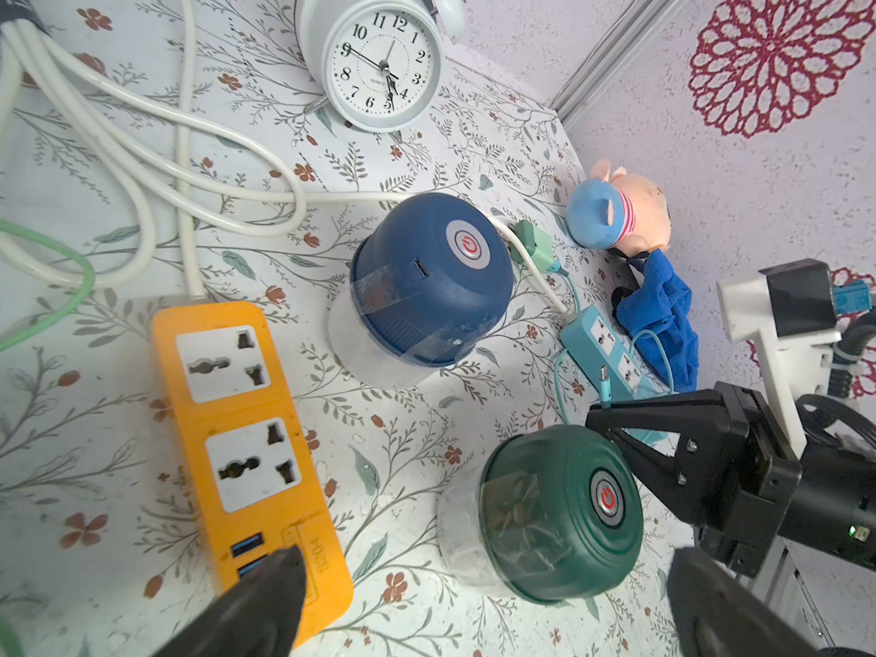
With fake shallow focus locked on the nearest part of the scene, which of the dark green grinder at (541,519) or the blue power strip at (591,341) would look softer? the blue power strip
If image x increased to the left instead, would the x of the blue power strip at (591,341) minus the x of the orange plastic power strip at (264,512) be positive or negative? negative
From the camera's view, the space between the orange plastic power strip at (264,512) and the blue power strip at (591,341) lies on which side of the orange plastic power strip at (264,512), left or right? right
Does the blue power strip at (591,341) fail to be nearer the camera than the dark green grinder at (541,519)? yes
